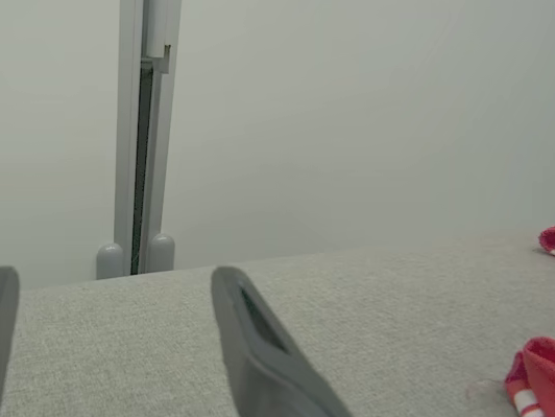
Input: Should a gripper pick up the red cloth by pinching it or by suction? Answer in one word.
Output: Pinching
Input: How far do you reckon the metal post at (x=144, y=84) is from pixel (x=553, y=271)? Give it in inches.
Output: Approx. 19.0 inches
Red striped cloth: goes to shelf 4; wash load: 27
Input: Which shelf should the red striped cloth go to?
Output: Shelf 4
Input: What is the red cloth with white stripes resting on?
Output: It is resting on the grey, fabric-like surface.
Input: Am I right that the metal post at (x=144, y=84) is closer to the camera than pixel (x=553, y=271), or not? Reply YES or NO.
Output: NO
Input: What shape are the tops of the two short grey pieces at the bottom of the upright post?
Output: Their tops are rounded, like little domes.
